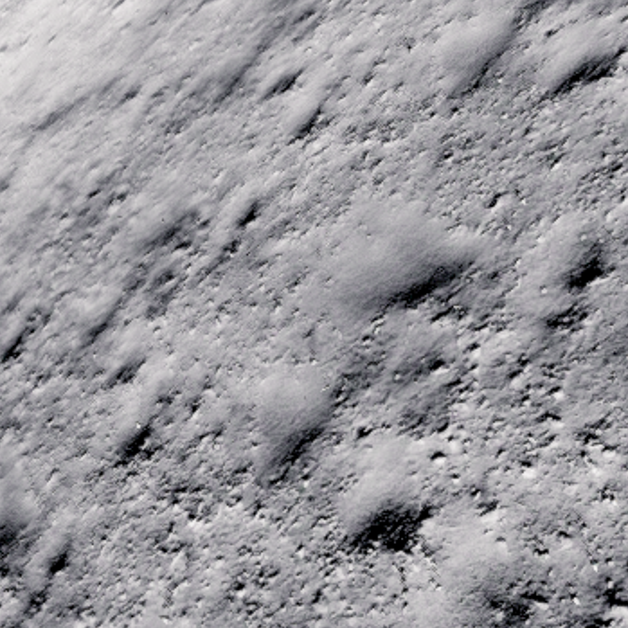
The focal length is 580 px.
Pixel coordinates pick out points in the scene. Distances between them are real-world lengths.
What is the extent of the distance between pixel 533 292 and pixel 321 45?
4963 mm

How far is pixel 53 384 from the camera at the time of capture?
8.15 meters

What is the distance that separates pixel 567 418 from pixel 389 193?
9.51ft

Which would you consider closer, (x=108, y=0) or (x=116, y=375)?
(x=116, y=375)

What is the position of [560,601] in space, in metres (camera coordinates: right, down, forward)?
(1.41, 1.64, 3.17)

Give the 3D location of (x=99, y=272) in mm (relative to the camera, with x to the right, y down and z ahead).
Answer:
(-2966, -602, 8611)

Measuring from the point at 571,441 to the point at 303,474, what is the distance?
2.18 meters

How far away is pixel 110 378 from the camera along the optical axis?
7.25 metres

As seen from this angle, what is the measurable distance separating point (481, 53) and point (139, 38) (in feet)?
26.6

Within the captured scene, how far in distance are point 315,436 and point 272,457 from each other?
0.47m

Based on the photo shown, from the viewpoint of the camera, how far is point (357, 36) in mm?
7054

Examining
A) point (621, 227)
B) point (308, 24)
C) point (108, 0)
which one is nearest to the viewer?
point (621, 227)

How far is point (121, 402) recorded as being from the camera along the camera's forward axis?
6.89 metres

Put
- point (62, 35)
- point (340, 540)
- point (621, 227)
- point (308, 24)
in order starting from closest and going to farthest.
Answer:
point (621, 227), point (340, 540), point (308, 24), point (62, 35)

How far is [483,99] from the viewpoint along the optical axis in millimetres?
5364

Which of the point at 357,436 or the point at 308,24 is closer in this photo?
the point at 357,436

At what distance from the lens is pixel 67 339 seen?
27.6 ft

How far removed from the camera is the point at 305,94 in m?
7.23

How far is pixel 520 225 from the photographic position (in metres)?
4.45

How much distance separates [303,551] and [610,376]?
2593 mm

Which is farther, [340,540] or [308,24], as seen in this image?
[308,24]

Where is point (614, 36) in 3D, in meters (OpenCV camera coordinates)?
(2.65, -2.44, 4.69)

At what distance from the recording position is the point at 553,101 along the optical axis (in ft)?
15.7
